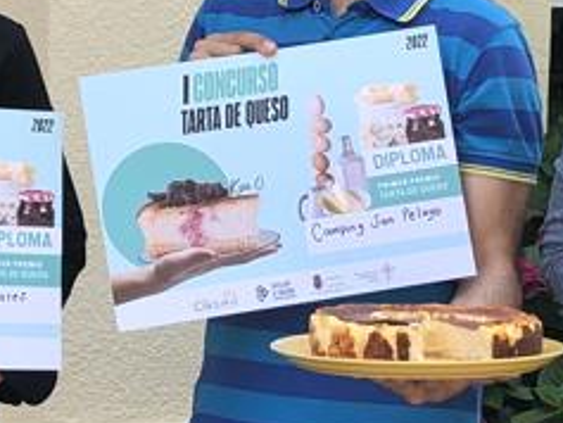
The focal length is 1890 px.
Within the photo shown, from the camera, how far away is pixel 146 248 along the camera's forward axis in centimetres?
312

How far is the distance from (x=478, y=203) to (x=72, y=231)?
667 mm

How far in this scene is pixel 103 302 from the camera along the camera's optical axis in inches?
180

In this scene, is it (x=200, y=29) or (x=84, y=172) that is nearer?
(x=200, y=29)

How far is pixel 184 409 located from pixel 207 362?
150cm

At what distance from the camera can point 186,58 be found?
10.8 feet

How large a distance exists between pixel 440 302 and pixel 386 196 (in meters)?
0.22

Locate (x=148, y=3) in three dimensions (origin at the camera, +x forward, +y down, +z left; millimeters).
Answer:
(4568, -504, 322)

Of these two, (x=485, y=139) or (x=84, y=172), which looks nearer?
(x=485, y=139)

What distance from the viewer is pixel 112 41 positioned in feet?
14.9

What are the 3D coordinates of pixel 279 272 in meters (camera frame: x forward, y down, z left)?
(3.09, 0.10, 0.00)

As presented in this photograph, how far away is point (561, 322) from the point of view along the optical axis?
4.98 metres

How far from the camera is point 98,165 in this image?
3.13m

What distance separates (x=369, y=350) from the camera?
286 centimetres

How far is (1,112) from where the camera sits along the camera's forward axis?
287 centimetres

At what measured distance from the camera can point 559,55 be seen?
608 centimetres

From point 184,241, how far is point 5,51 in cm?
43

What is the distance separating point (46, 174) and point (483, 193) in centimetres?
71

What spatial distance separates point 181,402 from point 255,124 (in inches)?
69.2

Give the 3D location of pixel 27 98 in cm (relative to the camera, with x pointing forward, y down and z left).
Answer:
(298, -18, 40)
